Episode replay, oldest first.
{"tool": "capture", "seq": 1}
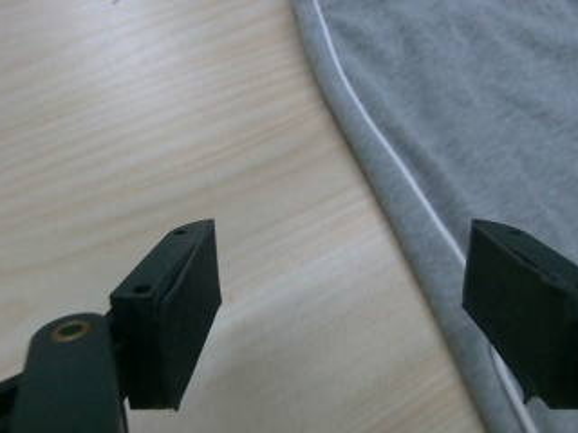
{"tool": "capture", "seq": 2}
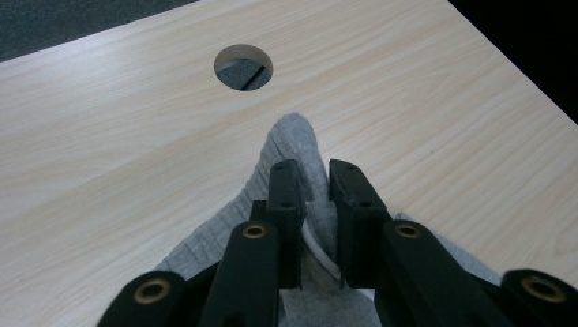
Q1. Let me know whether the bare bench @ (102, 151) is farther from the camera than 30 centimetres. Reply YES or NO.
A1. NO

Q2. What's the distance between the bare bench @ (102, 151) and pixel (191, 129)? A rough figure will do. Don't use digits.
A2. Six centimetres

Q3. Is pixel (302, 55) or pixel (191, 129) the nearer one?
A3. Pixel (191, 129)

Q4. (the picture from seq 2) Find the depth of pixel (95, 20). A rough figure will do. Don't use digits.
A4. One hundred four centimetres

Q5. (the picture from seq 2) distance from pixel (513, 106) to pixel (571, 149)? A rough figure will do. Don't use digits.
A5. Seven centimetres

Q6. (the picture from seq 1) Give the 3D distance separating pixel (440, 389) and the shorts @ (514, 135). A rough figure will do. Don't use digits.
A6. Twelve centimetres

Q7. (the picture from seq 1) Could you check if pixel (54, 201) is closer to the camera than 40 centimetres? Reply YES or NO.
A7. YES

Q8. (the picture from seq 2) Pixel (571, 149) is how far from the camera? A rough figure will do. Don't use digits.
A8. Twenty-eight centimetres

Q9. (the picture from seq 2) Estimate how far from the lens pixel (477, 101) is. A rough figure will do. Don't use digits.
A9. Twenty-nine centimetres

